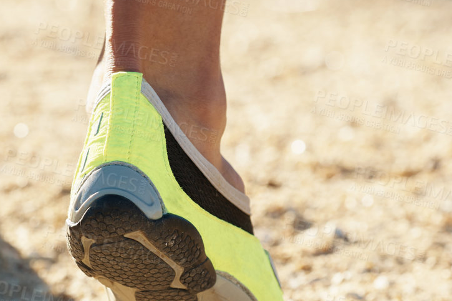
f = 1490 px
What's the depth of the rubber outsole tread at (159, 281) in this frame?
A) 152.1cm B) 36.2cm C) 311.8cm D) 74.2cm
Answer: D
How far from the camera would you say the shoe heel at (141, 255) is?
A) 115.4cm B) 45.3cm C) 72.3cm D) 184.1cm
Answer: C
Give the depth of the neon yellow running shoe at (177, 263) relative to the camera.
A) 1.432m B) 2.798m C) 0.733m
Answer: C
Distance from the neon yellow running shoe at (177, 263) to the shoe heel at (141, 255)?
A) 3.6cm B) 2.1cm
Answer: B
